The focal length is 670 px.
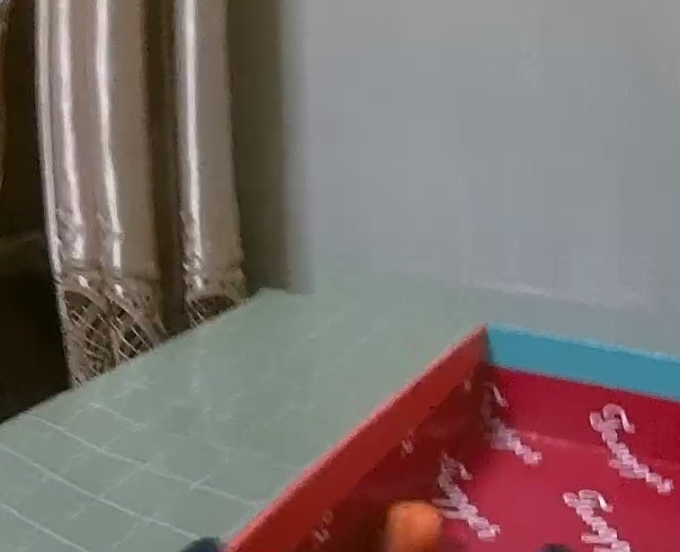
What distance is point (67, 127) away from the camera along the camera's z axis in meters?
0.592

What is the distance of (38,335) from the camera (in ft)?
2.267

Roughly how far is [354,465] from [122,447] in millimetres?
174

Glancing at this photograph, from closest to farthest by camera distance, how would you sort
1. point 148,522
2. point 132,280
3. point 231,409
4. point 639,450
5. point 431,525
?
point 431,525 → point 148,522 → point 639,450 → point 231,409 → point 132,280

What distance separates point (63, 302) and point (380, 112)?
0.359 meters

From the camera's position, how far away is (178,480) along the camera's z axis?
312mm

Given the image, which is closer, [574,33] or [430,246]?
[574,33]

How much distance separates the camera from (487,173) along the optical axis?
1.814 feet

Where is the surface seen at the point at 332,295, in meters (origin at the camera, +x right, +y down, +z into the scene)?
(-0.007, 0.018, 0.618)

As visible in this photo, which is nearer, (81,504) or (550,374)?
(81,504)

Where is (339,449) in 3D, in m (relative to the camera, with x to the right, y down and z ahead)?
(0.000, 0.058, 0.219)

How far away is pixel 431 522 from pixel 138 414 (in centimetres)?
21.7

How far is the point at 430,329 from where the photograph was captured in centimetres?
51.7

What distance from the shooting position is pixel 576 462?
1.007ft

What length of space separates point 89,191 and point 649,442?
1.692 feet

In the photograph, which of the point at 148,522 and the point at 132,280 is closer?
the point at 148,522

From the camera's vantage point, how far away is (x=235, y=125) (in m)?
0.680

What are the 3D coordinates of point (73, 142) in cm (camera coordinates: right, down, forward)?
(-25.1, -13.3, 59.3)

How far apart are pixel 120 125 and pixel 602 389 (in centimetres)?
45.8

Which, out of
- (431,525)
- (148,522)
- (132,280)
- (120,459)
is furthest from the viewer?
(132,280)

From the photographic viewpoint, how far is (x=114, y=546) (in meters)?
0.259

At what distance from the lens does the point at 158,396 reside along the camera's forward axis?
16.05 inches

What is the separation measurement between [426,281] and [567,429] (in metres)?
0.293
